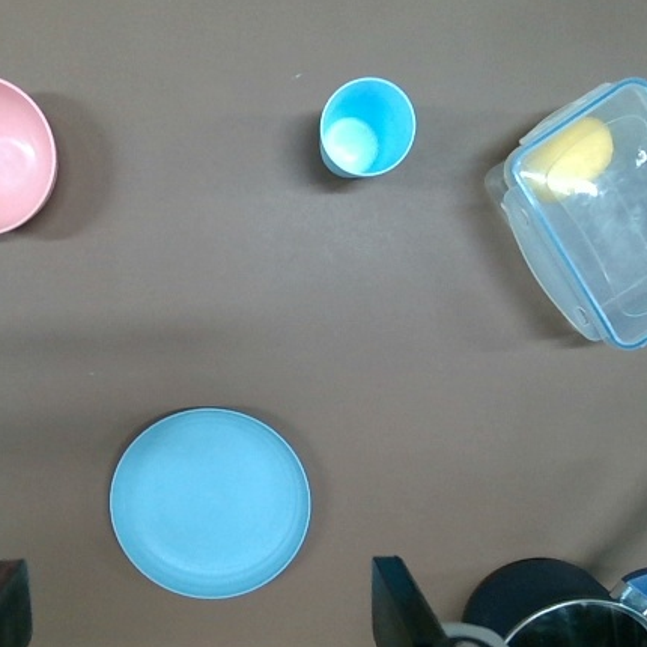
Q: Under 20 cm from my fingertips to the blue plate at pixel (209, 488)? (Y/N)
A: N
